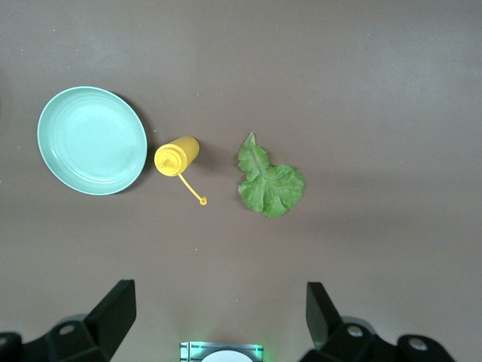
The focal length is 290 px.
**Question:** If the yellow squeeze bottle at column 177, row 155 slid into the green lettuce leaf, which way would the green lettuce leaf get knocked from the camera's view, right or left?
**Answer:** Right

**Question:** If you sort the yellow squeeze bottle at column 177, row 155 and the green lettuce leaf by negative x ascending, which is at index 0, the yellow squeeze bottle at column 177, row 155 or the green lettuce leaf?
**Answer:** The green lettuce leaf

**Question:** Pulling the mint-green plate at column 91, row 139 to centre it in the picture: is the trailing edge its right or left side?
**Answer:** Left

